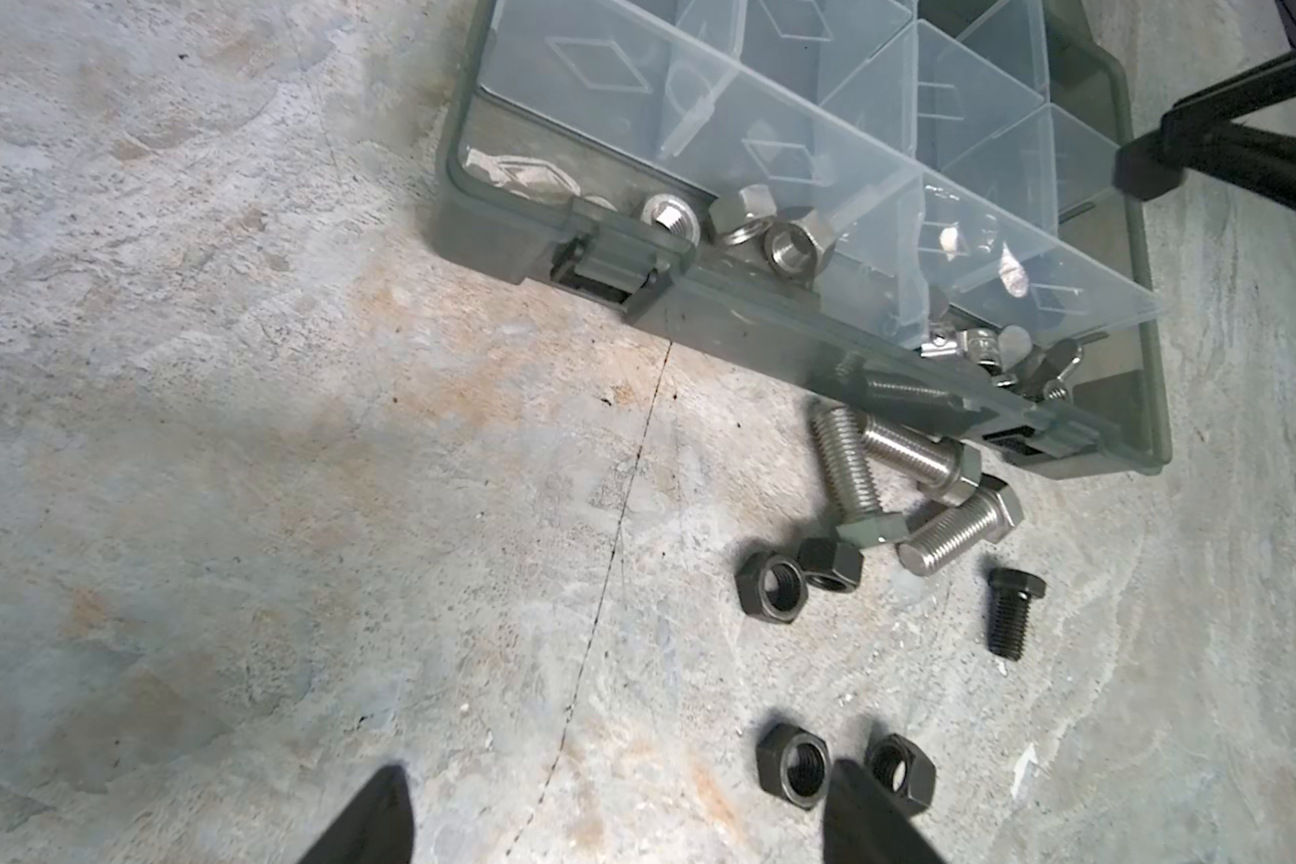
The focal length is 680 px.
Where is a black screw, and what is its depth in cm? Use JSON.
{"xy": [1009, 614], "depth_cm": 26.6}
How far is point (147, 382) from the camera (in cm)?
17.3
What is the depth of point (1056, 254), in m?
0.259
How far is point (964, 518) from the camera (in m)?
0.261
